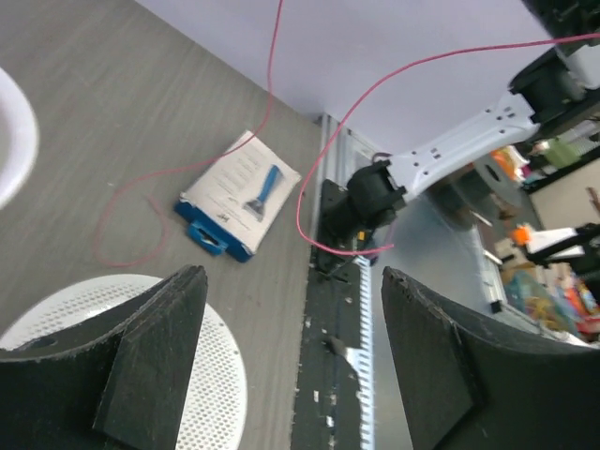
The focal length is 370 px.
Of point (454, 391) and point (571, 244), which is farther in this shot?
point (571, 244)

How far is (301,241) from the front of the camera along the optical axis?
578mm

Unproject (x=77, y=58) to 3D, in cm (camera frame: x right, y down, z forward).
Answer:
(-30.1, -22.7, 49.0)

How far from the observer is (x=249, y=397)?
40.7 cm

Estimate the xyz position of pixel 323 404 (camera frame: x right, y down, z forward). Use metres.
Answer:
(0.029, 0.222, 0.459)

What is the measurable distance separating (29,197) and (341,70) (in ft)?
1.929

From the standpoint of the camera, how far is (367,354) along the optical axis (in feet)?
1.777

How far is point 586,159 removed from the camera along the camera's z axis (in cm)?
412.7

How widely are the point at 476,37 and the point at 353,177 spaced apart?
1.286 ft

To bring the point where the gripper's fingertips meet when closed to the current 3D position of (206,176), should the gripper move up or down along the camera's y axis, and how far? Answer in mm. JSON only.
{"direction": "up", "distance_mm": 84}

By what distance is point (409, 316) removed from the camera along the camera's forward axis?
0.368 ft

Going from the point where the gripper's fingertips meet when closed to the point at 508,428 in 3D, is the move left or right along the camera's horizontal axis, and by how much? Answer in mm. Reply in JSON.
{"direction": "right", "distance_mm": 40}

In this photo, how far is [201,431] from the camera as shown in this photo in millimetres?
300

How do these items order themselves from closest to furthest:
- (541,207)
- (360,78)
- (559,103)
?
(559,103) < (360,78) < (541,207)

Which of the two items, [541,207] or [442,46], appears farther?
[541,207]

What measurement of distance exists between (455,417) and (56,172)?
1.478ft

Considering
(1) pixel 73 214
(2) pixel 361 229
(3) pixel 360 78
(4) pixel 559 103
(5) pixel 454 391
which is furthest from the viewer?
(3) pixel 360 78

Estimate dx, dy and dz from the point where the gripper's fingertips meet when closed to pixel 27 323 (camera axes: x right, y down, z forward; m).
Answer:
(-0.196, 0.053, 0.116)

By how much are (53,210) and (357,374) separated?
0.424 metres

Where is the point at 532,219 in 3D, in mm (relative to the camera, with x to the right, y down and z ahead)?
(2742, -84, 4309)

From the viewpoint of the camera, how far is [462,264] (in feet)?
2.814

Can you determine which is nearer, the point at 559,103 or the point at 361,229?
the point at 559,103

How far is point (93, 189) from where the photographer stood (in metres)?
0.415

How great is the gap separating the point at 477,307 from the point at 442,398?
2.653 feet

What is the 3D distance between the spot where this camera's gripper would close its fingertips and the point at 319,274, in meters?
0.419

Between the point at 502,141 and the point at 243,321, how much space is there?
0.405m

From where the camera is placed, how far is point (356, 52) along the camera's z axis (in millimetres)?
709
